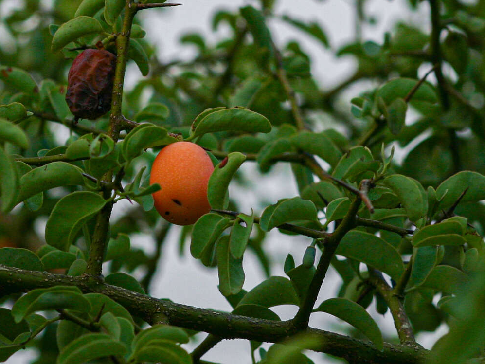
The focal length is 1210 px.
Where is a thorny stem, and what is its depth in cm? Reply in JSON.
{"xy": [325, 266], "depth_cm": 33.7}
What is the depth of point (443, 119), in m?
0.51
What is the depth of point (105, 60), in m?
0.38
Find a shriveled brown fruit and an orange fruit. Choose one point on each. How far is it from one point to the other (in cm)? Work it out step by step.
Shriveled brown fruit: at (91, 83), depth ~ 38.4 cm
Orange fruit: at (181, 182), depth ~ 37.6 cm
Difference in the image plane ~ 4.2 cm
Depth difference = 38.4 - 37.6 = 0.8 cm
Distance = sqrt(difference in the image plane**2 + depth difference**2) = sqrt(4.2**2 + 0.8**2) = 4.3 cm
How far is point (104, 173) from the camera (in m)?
0.36
